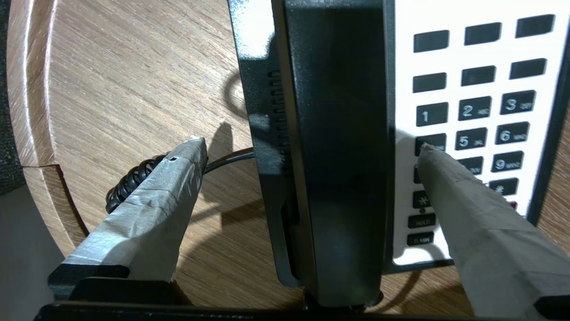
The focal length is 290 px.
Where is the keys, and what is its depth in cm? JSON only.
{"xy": [476, 111], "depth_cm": 14.5}
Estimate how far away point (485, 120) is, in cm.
14.7
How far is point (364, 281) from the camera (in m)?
0.141
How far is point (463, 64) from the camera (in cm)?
13.8
